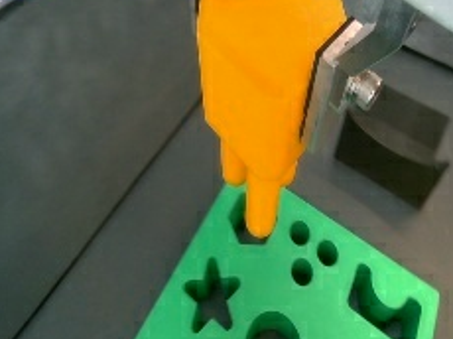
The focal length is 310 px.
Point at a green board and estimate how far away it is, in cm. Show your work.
Position in the image: (347, 314)
Opposite edges: (166, 285), (430, 285)
Size in the image = 430 - 166 = 264 px
Real size: about 25.9 cm
Distance = focal length * real size / size in the image = 310 * 25.9 / 264 = 30.4 cm
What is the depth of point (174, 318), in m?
0.291
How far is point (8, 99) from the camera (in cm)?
33.5
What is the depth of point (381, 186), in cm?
41.0
